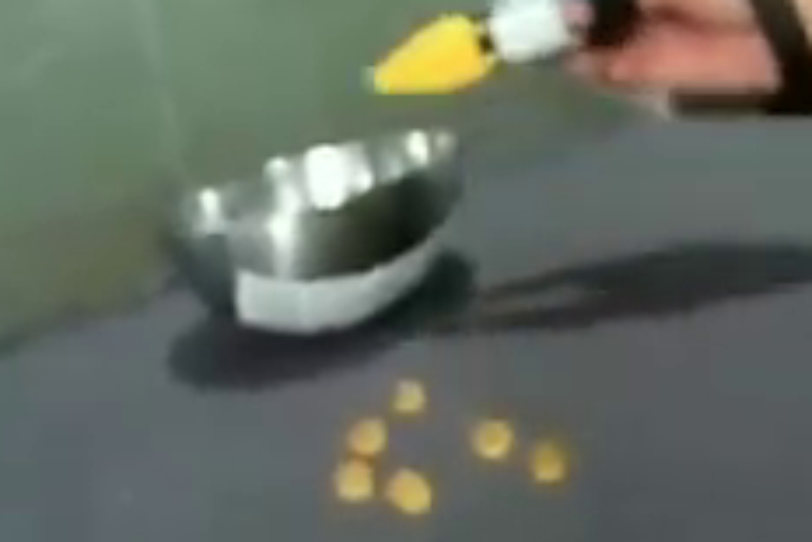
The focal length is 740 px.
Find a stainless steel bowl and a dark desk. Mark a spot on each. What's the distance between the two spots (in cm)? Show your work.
Stainless steel bowl: pixel (320, 229), depth ≈ 37.2 cm
Dark desk: pixel (768, 410), depth ≈ 26.9 cm
Gap in the image plane ≈ 20.9 cm
Depth gap = 37.2 - 26.9 = 10.3 cm
Straight-line distance = √(gap in the image plane² + depth gap²) = √(20.9² + 10.3²) = 23.3 cm
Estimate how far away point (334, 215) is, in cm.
37.2
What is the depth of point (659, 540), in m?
0.22
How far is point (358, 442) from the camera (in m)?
0.31
